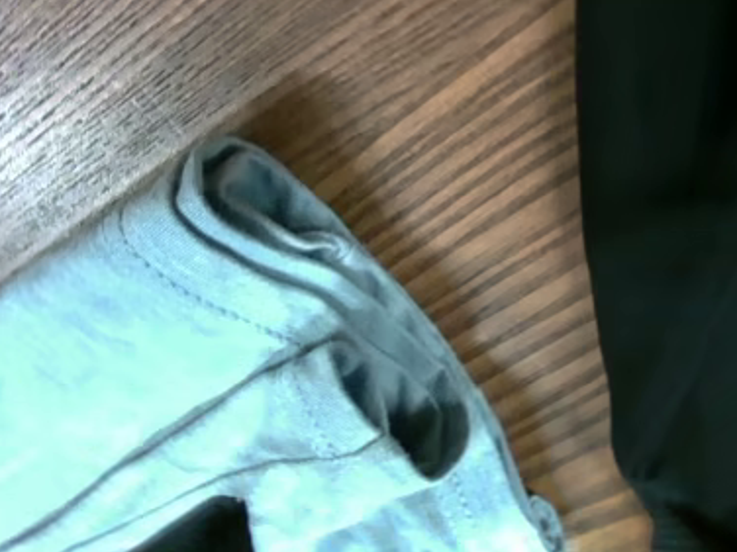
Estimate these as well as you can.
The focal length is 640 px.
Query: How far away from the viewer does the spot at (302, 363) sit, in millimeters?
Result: The camera is 137 mm from the spot at (302, 363).
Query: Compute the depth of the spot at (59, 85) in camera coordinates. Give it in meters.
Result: It's roughly 0.137 m from the lens.
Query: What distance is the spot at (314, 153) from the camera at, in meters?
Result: It's about 0.138 m away.
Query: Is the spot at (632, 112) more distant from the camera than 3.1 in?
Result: Yes.
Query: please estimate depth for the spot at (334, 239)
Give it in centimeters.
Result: Roughly 13.0 cm from the viewpoint.
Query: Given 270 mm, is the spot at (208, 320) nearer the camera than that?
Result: Yes.
